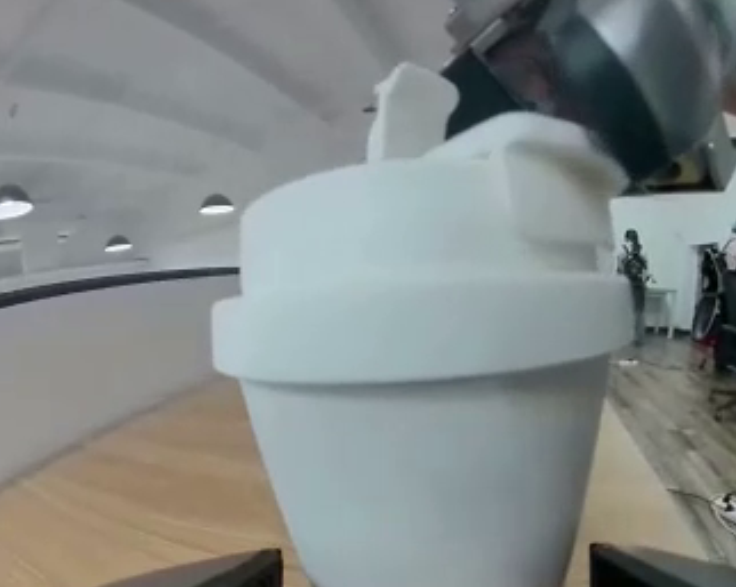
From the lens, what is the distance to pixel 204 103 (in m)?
4.807

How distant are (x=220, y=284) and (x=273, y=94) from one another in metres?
5.057

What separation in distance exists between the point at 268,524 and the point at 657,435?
7.285 ft

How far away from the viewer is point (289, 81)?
15.323ft

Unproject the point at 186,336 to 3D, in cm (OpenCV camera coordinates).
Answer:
(-41.3, 8.2, 76.5)

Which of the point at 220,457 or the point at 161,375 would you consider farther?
the point at 161,375

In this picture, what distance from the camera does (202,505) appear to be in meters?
0.285

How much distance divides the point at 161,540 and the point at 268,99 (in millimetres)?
5831

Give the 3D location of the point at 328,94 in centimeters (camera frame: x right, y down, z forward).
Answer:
(-65.4, -294.8, 510.2)

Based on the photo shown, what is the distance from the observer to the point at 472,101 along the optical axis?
0.128 meters

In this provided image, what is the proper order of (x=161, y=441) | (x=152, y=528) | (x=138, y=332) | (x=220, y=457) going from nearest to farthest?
(x=152, y=528) < (x=220, y=457) < (x=161, y=441) < (x=138, y=332)

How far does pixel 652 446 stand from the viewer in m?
1.350

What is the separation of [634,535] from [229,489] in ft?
1.215

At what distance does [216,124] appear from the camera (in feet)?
17.626

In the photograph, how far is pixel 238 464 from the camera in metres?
0.363

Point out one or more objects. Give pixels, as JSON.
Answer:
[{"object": "bottle", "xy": [440, 519]}]

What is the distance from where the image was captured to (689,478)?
1.007 meters

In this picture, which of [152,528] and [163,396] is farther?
[163,396]
